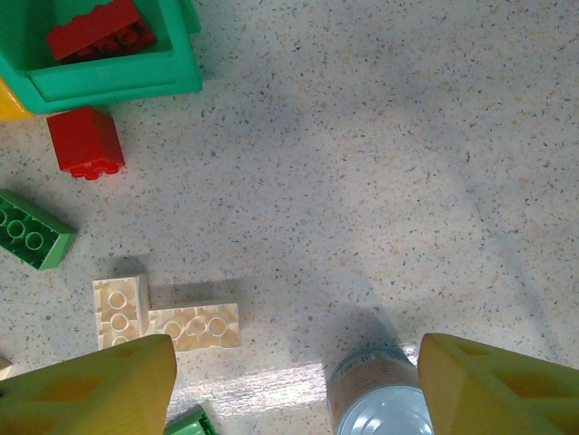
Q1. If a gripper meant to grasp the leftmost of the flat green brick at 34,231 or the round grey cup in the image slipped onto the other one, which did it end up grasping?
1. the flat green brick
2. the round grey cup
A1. 2

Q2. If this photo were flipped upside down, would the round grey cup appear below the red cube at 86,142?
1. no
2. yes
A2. 1

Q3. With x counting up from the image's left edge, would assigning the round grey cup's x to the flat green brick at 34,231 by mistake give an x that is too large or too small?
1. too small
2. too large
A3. 2

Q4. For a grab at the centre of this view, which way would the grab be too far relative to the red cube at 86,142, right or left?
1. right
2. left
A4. 1

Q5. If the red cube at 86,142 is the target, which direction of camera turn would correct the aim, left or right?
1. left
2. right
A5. 1

